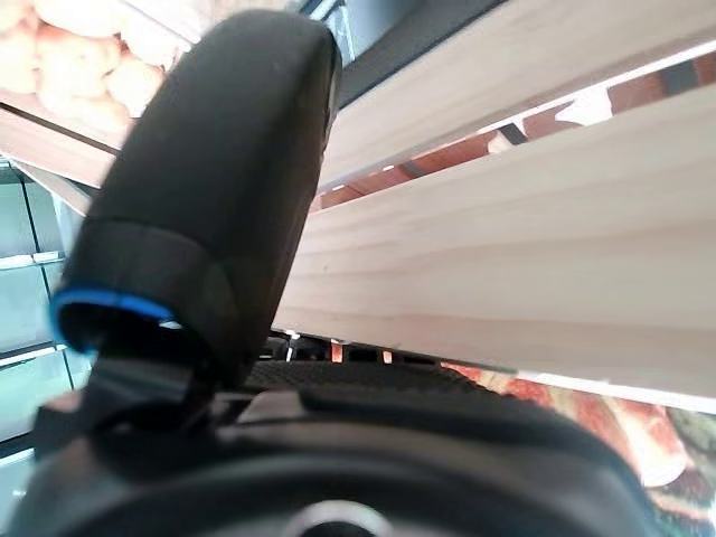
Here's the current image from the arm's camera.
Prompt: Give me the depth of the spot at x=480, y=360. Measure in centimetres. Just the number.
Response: 7.3

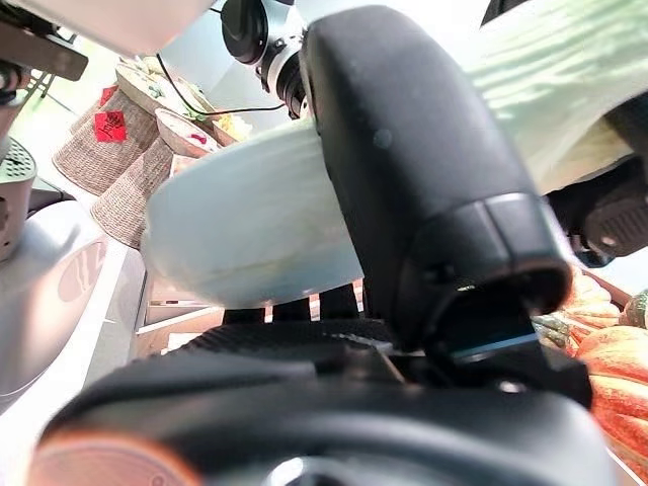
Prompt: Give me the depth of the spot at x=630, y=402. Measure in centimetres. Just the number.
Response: 28.7

